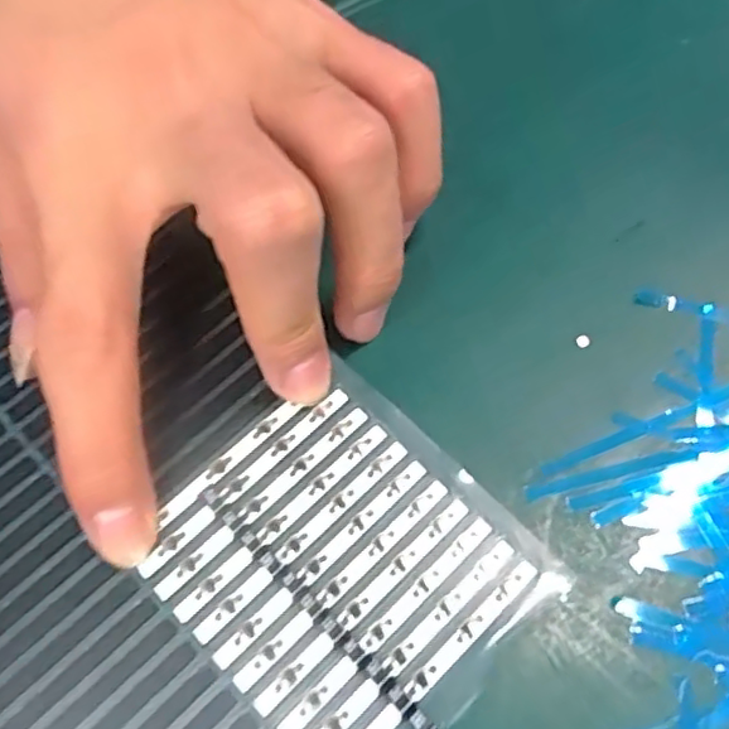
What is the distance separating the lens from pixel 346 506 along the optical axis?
6.41 inches

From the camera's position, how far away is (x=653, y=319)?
0.181m

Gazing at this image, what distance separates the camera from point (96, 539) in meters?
0.157

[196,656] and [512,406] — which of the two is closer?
[196,656]

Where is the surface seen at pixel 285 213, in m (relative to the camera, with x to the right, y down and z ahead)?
(-0.014, -0.026, 0.133)

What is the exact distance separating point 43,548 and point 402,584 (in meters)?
0.081

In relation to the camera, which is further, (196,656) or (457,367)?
(457,367)

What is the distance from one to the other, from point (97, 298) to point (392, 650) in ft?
0.311

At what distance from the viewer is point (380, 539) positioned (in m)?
0.159

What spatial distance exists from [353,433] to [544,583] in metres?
0.054

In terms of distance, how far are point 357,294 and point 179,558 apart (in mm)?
71

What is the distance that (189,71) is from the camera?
162 millimetres

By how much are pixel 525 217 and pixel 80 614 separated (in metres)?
0.145

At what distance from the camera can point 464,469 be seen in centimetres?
16.6

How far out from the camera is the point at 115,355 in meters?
0.156

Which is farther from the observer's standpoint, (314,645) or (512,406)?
(512,406)

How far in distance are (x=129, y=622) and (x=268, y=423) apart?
0.053 m

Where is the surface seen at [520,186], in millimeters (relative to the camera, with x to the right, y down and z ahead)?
(43, -48, 199)

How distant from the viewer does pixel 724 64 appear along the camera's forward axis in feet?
0.730

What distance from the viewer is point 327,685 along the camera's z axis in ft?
0.480

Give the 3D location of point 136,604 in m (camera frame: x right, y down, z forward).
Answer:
(-0.049, 0.052, 0.157)
